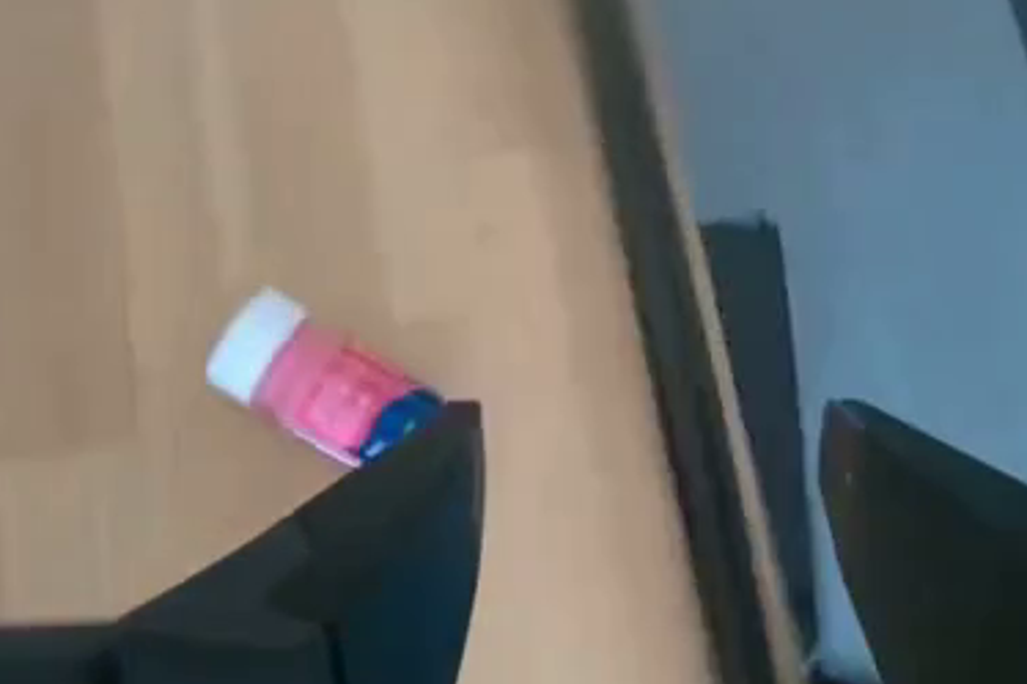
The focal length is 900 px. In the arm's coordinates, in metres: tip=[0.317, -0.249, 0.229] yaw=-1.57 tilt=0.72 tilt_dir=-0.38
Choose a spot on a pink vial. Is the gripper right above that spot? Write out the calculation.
Pink vial: at (317, 385)
Going straight down, the gripper lands at: (386, 541)
Error right in the image ~ -0.030 m
Error up in the image ~ 0.048 m
Image right, in the arm's axes = (cos(yaw), sin(yaw)) = (cos(-1.57), sin(-1.57)) = (0.001, -1.000)
Image up, in the arm's axes = (-sin(yaw), cos(yaw)) = (1.000, 0.001)
Move = error right * image right + error up * image up = -0.030 * (0.001, -1.000) + 0.048 * (1.000, 0.001) = (0.048, 0.030) m
New position = tip + move = (0.317, -0.249) + (0.048, 0.030) = (0.365, -0.219) m
Distance to move = sqrt(0.048**2 + 0.030**2) = 0.057 m
Lined up (within 0.02 m)? 0.057 >= 0.02, so no
